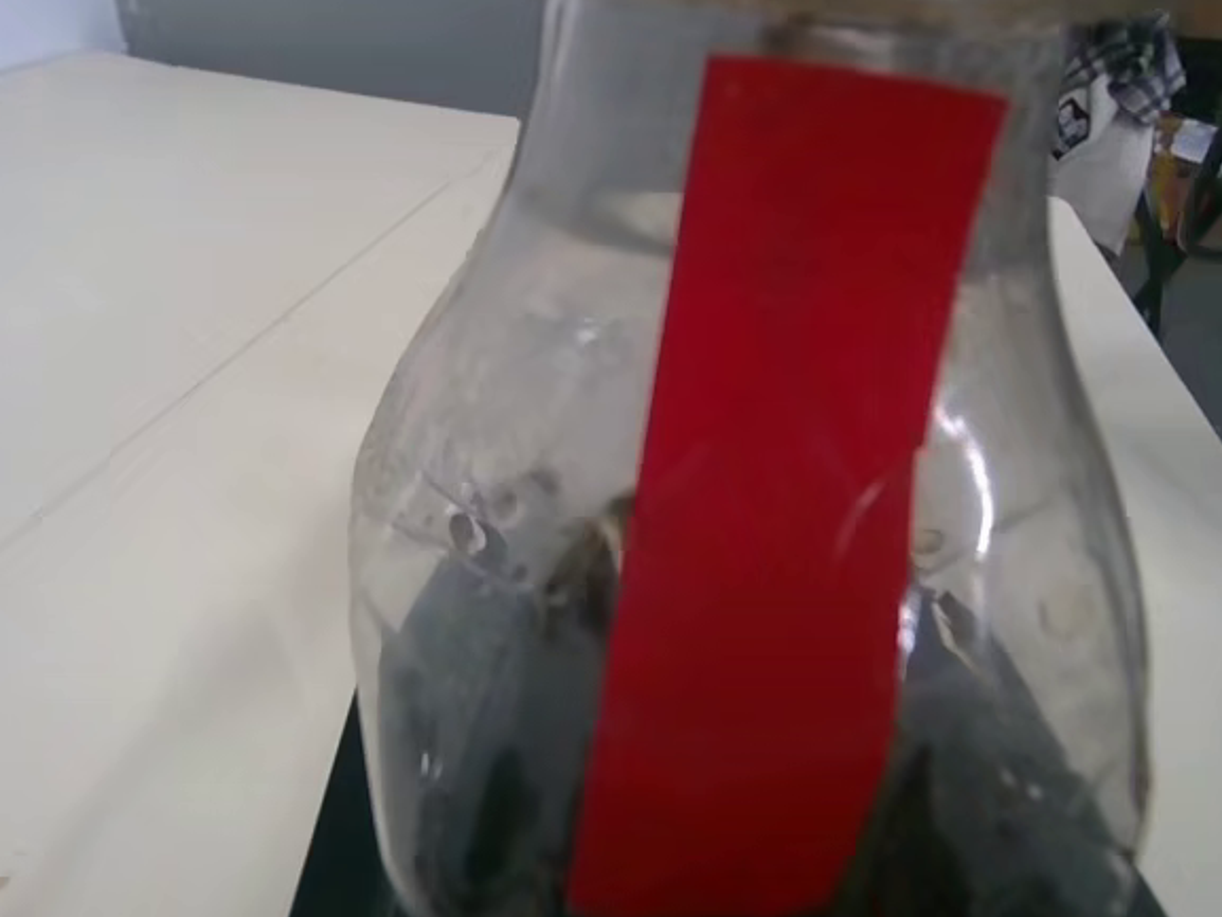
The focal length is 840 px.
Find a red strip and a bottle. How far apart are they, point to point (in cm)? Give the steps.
Red strip: at (835, 181), depth ≈ 6.1 cm
Bottle: at (746, 589), depth ≈ 6.5 cm
Gap across the image ≈ 3.1 cm
Depth gap = 6.5 - 6.1 = 0.4 cm
Total distance = sqrt(gap across the image^2 + depth gap^2) = sqrt(3.1^2 + 0.4^2) = 3.1 cm
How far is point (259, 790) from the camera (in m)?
0.180
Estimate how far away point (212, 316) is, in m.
0.341
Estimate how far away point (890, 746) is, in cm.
6.7
